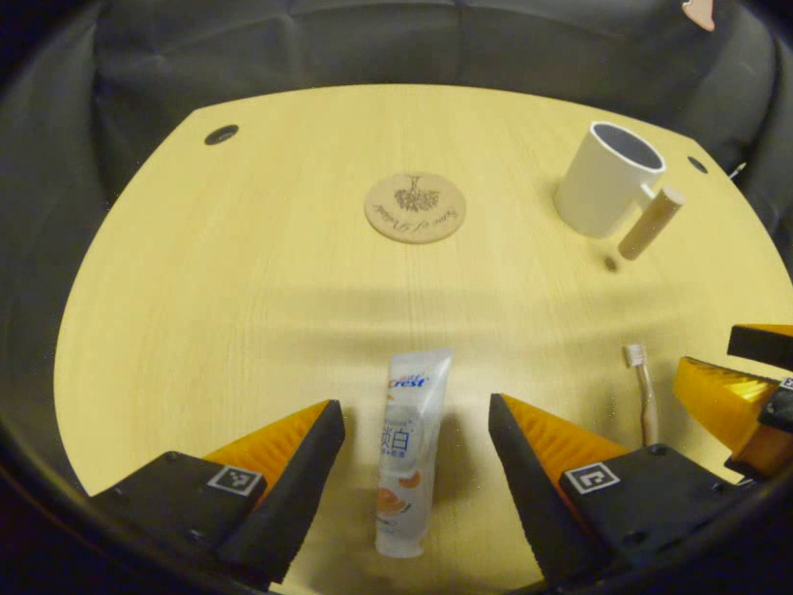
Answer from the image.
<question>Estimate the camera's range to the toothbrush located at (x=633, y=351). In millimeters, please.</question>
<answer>Somewhere near 203 millimeters.</answer>
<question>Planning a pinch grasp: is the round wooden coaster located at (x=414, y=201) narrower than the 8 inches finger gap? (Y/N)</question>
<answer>Y</answer>
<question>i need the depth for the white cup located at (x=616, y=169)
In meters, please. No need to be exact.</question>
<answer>0.21 meters or so.</answer>
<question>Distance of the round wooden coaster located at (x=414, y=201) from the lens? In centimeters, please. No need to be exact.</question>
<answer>Somewhere near 29 centimeters.</answer>
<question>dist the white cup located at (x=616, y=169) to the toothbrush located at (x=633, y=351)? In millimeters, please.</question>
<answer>About 179 millimeters.</answer>
